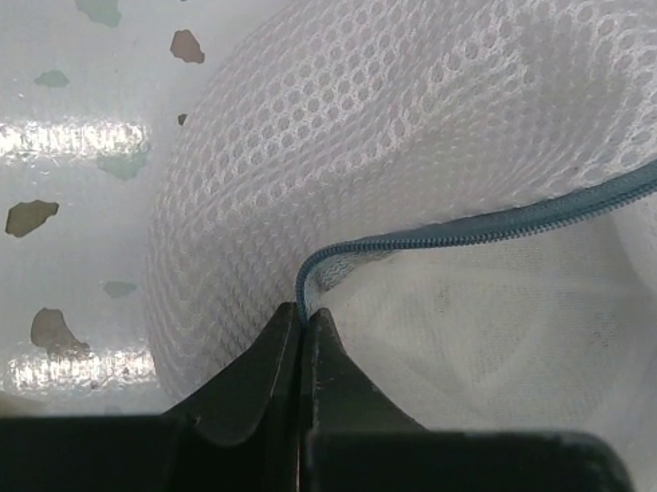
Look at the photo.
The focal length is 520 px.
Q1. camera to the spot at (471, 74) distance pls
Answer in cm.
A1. It's roughly 12.4 centimeters from the lens.

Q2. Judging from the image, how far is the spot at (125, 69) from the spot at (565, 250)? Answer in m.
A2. Close to 0.147 meters.

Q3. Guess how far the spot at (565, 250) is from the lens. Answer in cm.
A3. Close to 16.8 centimeters.

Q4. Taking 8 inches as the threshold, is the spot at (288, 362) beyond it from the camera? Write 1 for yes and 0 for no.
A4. 0

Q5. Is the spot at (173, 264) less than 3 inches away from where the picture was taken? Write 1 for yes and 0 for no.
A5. 0

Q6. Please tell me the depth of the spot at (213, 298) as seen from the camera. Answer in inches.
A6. About 5.8 inches from the camera.

